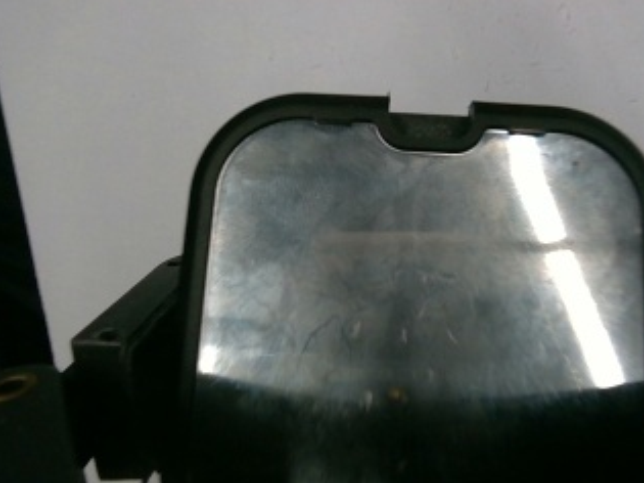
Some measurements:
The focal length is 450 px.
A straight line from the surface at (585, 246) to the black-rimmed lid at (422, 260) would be 2.6 centimetres long.
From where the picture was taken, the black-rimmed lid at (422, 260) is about 6.7 centimetres away.
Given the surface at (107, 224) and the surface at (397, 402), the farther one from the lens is the surface at (107, 224).
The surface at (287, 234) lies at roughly 6.9 centimetres from the camera.
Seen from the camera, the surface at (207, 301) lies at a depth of 7.0 centimetres.
